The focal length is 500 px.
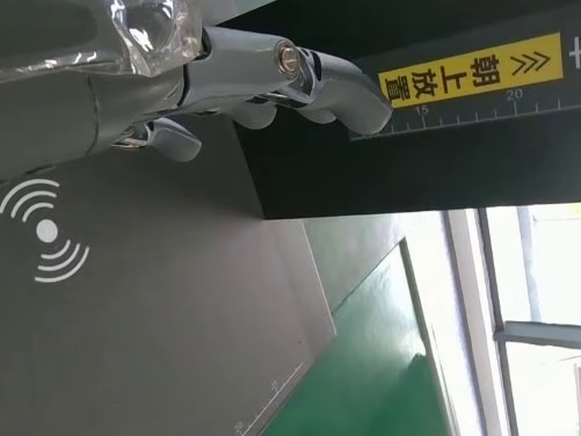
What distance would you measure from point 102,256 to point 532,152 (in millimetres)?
239

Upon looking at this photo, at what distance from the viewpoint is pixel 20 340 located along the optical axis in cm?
23.1

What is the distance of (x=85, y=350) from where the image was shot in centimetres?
26.2

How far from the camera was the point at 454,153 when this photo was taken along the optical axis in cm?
29.4

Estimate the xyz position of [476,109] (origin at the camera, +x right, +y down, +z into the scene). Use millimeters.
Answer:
(99, -58, 278)

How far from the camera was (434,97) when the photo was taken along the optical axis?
0.941 ft

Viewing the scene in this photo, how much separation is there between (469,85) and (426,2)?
48mm

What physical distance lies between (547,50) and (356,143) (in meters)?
0.115

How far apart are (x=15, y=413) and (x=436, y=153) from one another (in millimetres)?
263

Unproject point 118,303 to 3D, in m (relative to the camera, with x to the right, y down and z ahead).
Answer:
(-0.100, 0.049, 0.284)

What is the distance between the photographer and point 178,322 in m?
0.324

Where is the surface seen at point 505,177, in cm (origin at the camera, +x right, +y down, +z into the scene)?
(11.8, -2.2, 28.5)

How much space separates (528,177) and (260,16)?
18.8 centimetres

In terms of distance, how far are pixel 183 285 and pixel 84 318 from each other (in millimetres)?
79

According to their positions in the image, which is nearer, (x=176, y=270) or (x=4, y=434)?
(x=4, y=434)

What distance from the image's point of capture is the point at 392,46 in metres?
0.288

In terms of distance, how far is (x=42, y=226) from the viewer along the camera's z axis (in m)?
0.246

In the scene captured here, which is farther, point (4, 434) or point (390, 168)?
point (390, 168)

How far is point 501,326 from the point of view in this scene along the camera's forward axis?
3200mm

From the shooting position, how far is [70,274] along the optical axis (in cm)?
25.7
